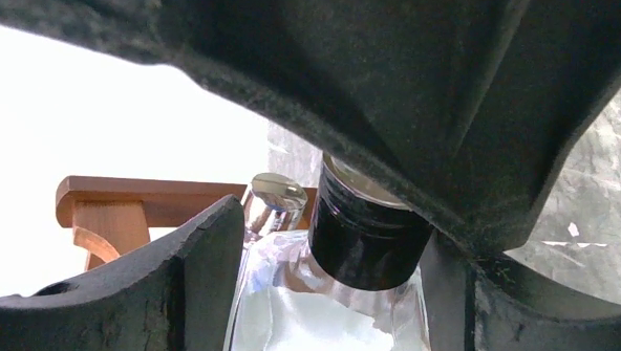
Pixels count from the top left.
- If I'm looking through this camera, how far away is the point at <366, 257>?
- 4.1 in
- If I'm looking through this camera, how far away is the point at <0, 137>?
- 20.6 in
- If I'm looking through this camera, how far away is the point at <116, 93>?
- 22.9 in
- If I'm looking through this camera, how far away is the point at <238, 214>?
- 5.6 in
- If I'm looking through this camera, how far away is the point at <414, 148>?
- 2.6 in
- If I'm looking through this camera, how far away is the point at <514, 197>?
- 3.2 in
